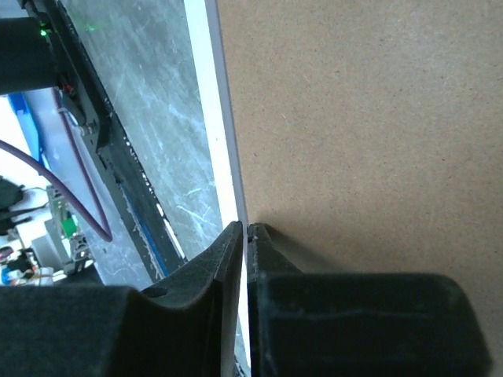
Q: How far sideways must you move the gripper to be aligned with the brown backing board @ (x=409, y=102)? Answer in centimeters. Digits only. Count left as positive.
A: -4.2
